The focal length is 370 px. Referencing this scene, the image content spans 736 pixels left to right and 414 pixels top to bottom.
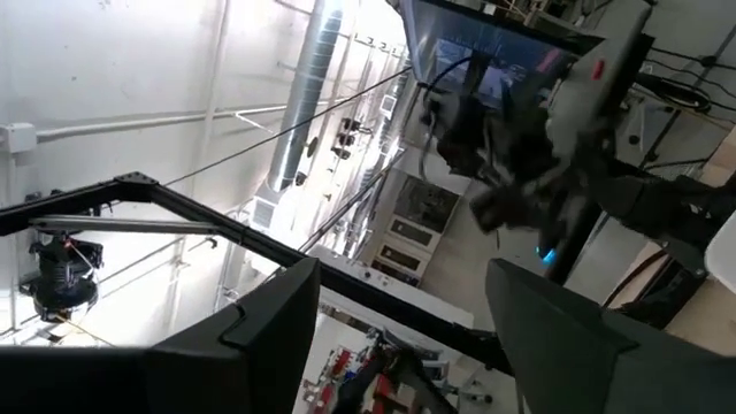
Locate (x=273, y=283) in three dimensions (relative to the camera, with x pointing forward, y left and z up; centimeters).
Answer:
(8.5, 2.2, -1.7)

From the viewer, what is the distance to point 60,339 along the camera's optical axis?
8.666 ft

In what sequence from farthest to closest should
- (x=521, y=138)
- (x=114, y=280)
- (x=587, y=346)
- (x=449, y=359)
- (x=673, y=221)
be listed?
(x=449, y=359) → (x=114, y=280) → (x=673, y=221) → (x=521, y=138) → (x=587, y=346)

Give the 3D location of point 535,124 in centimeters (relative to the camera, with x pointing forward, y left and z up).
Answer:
(43.4, -19.5, 9.8)

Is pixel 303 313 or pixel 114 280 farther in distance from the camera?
pixel 114 280

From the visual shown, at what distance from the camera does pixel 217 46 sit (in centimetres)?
292.7

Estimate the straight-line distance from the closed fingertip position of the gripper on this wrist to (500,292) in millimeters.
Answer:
27

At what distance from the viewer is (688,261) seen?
0.573 m

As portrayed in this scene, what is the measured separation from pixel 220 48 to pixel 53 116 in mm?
1297

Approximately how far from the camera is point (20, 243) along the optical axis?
208.7 centimetres

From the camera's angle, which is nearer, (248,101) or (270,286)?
(270,286)

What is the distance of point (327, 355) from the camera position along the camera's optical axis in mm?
5504

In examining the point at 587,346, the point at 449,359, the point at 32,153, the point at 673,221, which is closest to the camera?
the point at 587,346

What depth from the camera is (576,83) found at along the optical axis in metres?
1.155

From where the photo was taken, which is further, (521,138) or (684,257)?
(684,257)

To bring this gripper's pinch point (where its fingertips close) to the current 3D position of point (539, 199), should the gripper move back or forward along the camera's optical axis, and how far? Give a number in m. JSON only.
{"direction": "forward", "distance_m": 0.298}

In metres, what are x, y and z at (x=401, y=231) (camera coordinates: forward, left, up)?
(5.600, -0.497, -0.351)

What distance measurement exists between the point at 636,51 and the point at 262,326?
114.2cm

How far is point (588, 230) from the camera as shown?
3.137 ft

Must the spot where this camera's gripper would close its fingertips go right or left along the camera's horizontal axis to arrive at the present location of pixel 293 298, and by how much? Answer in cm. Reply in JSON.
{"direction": "left", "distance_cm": 2.6}

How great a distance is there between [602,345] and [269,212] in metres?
4.365

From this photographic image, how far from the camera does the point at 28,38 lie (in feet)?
5.866

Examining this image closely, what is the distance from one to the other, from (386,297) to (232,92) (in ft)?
10.341

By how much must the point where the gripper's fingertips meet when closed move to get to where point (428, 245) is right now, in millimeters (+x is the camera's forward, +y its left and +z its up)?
(5413, -871, -531)

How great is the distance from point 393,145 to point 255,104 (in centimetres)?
243.1

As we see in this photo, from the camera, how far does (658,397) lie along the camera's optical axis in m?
0.050

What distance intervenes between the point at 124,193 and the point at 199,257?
11.360 ft
